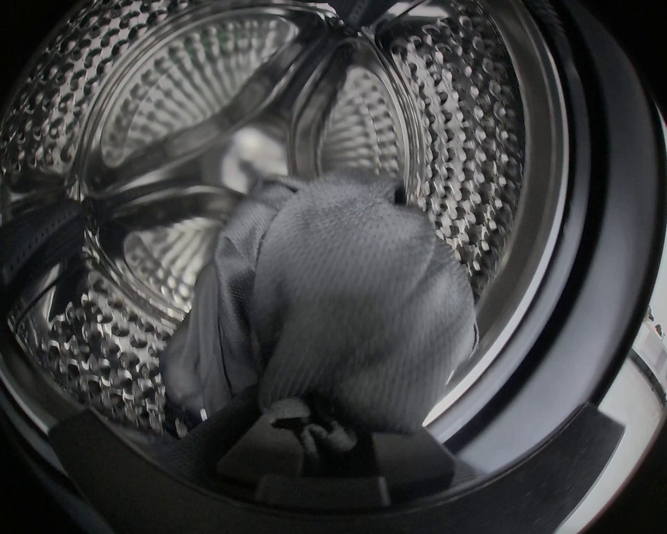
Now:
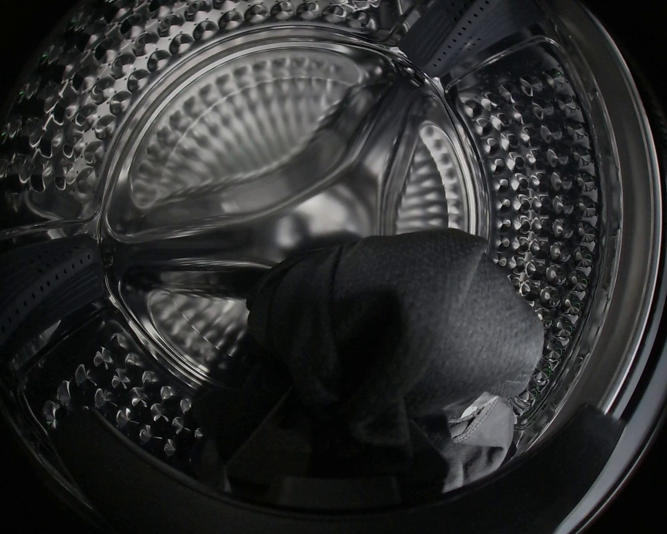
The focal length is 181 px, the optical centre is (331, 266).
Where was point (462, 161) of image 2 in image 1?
[396, 103]
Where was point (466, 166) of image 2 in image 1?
[400, 107]
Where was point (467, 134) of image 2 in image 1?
[399, 78]
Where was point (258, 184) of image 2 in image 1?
[201, 131]
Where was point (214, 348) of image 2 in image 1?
[179, 276]
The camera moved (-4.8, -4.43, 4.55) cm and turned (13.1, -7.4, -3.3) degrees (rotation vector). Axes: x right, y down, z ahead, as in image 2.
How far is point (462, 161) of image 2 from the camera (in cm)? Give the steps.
Match in image 1: (396, 103)
Lens distortion: too large to triangulate
Estimated depth ≈ 21.0 cm
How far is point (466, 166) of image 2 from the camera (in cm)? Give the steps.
Match in image 1: (400, 107)
Lens distortion: too large to triangulate
Estimated depth ≈ 21.2 cm
